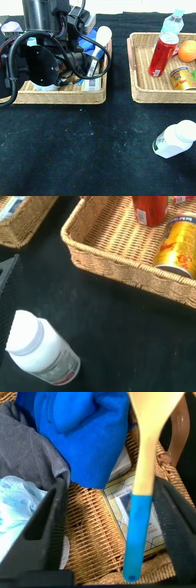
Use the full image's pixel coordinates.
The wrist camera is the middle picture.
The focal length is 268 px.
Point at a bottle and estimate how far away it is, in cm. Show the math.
Location: (42, 351)
Edge pixels: (31, 374), (54, 328)
Apparent size = √((54 − 31)² + (374 − 328)²) = 51 px
Actual size ≈ 5.3 cm
Depth = focal length × actual size ÷ apparent size = 268 × 5.3 ÷ 51 = 27.9 cm
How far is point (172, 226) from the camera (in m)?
0.377
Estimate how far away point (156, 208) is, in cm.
41.6
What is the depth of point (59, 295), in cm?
42.7
